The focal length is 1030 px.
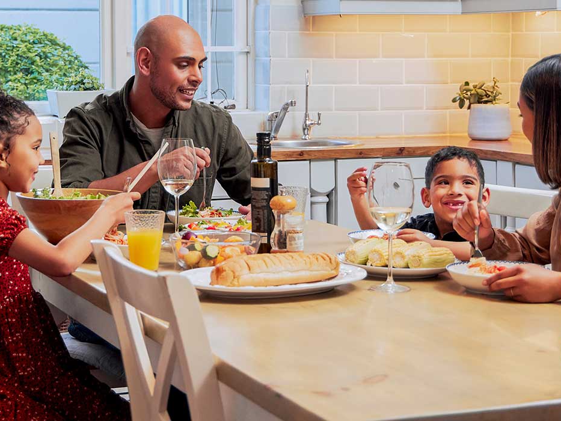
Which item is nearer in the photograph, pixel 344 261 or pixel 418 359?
pixel 418 359

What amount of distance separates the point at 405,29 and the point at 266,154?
2.88m

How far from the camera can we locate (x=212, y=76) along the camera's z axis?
473 cm

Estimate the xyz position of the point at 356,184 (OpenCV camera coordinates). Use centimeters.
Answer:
(17, -6, 227)

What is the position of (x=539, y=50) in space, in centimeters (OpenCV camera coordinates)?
(119, -74, 472)

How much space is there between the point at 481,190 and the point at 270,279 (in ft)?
1.53

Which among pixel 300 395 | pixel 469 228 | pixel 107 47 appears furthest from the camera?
pixel 107 47

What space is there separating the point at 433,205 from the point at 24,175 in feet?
3.12

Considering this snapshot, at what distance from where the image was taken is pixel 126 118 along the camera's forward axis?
292cm

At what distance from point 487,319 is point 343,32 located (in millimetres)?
3313

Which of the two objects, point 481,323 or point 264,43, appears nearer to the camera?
point 481,323

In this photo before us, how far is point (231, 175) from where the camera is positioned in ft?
10.1

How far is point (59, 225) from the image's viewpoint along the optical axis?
2.14m

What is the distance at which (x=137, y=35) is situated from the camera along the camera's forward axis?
9.87ft

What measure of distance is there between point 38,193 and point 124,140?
2.29 ft

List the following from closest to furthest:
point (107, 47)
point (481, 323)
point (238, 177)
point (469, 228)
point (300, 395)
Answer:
point (300, 395) → point (481, 323) → point (469, 228) → point (238, 177) → point (107, 47)

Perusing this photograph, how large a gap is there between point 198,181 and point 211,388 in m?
1.79

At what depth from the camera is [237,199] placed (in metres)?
3.12

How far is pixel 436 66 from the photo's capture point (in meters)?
4.86

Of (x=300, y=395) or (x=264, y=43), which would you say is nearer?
(x=300, y=395)

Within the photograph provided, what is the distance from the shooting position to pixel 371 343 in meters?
1.36

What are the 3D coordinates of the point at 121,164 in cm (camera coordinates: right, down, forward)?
(-45, -13, 293)

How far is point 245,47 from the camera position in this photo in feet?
15.4
